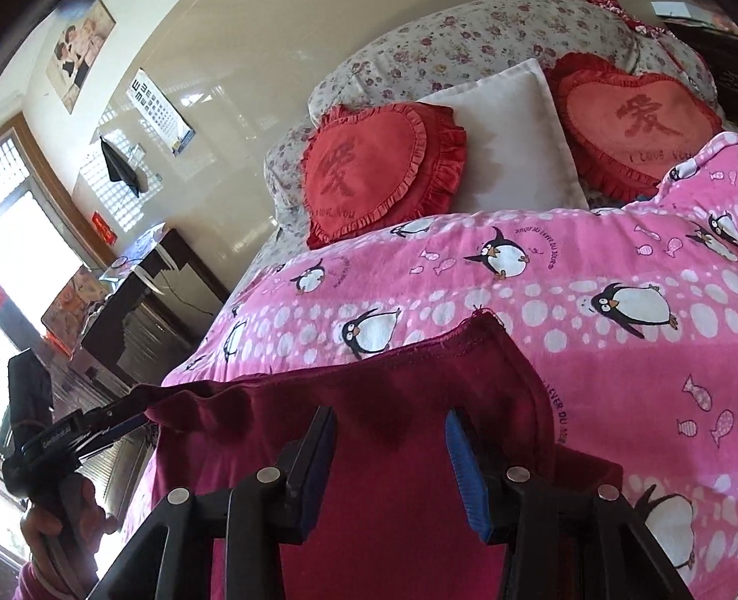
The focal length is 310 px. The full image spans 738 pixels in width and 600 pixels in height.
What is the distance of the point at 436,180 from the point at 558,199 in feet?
0.725

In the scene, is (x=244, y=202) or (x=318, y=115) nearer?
(x=318, y=115)

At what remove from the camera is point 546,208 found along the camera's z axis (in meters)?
0.464

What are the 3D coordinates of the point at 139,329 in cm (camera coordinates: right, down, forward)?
(-176.6, 16.1, 191.5)

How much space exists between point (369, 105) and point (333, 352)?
65.3cm

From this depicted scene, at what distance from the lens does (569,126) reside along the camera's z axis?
1.511ft

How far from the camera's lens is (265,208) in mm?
1343

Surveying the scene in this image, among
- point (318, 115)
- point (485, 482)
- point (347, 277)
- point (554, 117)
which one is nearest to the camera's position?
point (485, 482)

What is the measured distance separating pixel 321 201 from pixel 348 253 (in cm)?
36.3

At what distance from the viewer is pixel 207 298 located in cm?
180.5

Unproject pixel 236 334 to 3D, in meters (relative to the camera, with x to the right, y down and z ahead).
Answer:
(-0.158, 0.037, 0.348)

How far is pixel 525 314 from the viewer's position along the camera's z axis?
172 mm

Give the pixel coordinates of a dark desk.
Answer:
(146, 291)

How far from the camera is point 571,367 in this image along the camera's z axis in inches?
5.36

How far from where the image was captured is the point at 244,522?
0.177 feet

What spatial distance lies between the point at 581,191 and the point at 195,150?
1468 mm

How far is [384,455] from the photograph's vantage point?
0.486ft

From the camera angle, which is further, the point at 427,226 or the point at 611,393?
the point at 427,226
